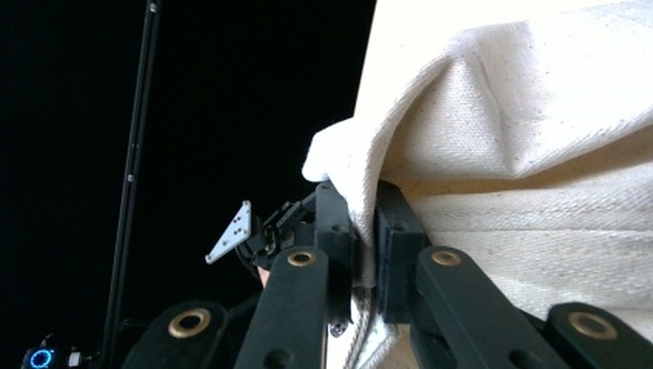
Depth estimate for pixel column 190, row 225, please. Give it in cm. 121.5
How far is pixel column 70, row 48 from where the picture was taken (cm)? 95.1
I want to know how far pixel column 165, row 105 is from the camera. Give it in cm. 109.6
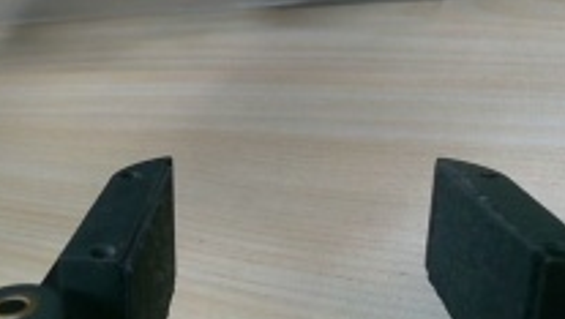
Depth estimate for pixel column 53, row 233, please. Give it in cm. 20.5
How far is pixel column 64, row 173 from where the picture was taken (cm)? 22.1
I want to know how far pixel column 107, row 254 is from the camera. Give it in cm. 7.4
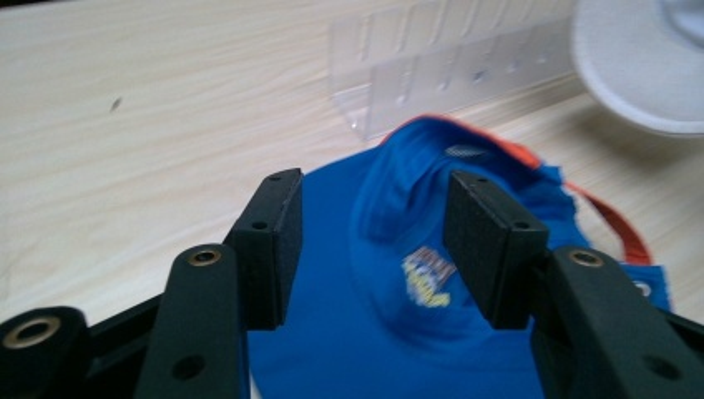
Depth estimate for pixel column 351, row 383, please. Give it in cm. 17.8
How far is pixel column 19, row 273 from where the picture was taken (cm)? 20.6
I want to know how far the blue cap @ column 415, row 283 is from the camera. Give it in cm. 20.8
